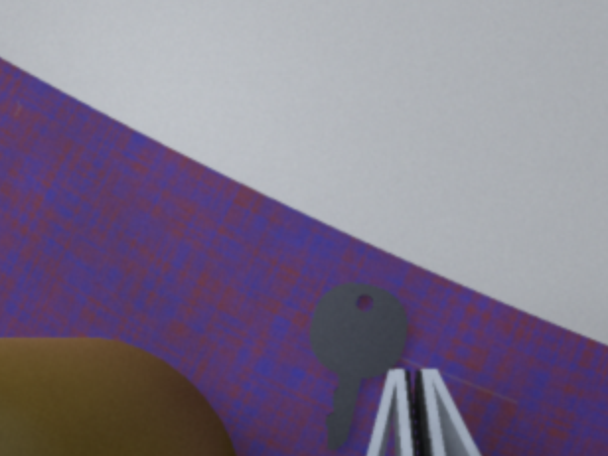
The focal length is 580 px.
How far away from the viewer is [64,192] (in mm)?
151

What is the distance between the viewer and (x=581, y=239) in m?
0.14

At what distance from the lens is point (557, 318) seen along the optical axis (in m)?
0.14

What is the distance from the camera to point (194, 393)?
0.442 feet

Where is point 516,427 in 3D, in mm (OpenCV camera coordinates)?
(50, 51, 132)

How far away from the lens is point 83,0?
0.535 feet

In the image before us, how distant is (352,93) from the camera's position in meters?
0.15

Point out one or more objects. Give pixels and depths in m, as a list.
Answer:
- key (356, 346): 0.136 m
- mug (0, 447): 0.058 m

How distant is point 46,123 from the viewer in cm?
15.4

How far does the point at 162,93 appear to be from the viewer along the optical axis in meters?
0.16
